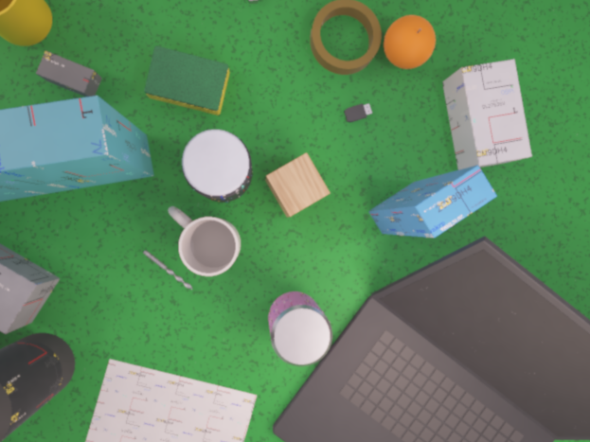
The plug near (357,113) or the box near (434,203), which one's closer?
Going with the box.
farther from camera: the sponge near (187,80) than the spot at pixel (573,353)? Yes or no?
yes
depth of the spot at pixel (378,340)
Maybe 62.5 centimetres.
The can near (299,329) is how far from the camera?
About 51.7 centimetres.
